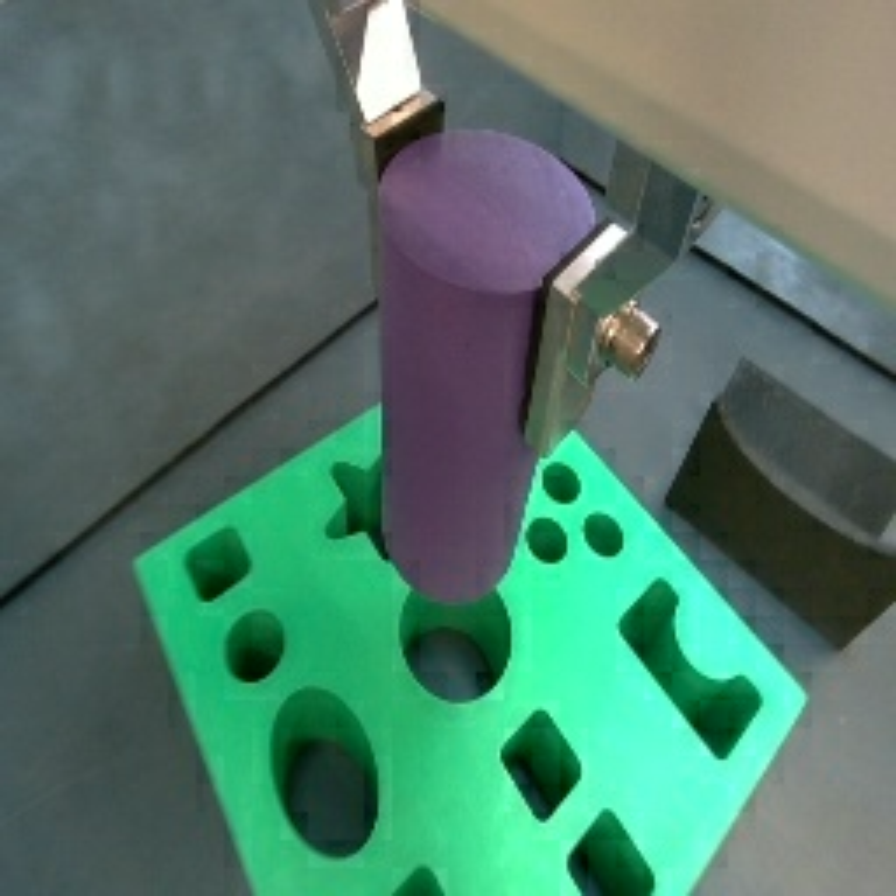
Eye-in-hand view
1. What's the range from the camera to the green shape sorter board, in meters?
0.244 m.
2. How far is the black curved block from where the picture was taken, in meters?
0.306 m.
